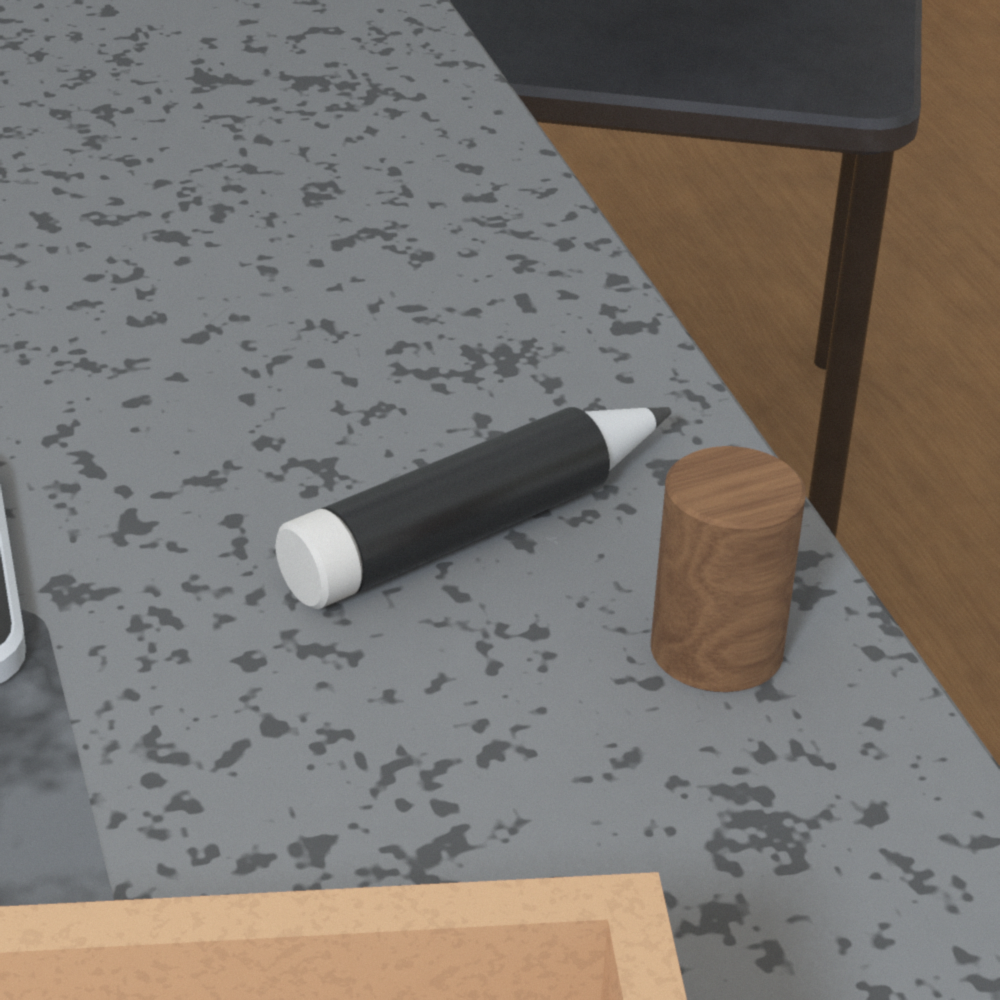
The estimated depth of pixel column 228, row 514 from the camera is 0.470 m.
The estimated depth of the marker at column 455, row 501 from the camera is 0.450 m.
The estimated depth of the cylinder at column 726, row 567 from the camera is 0.410 m.
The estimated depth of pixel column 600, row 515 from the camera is 0.474 m.
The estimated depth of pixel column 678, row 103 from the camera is 1.679 m.
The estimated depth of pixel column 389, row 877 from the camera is 0.387 m.
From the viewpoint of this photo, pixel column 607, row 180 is 2.549 m away.
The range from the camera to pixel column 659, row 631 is 0.430 m.
